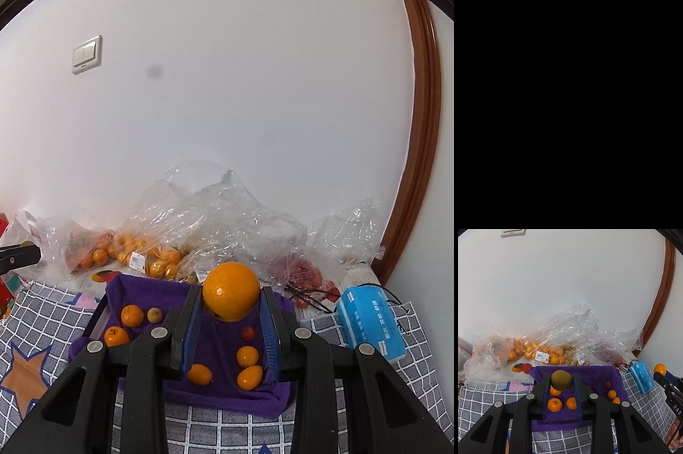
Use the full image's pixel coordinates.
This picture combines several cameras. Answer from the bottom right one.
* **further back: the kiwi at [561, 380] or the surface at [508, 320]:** The surface at [508, 320]
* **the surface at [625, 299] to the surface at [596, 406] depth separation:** 38 cm
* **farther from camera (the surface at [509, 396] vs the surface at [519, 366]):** The surface at [519, 366]
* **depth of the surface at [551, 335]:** 39 cm
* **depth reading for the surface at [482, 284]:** 25 cm
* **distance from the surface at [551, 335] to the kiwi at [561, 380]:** 30 cm
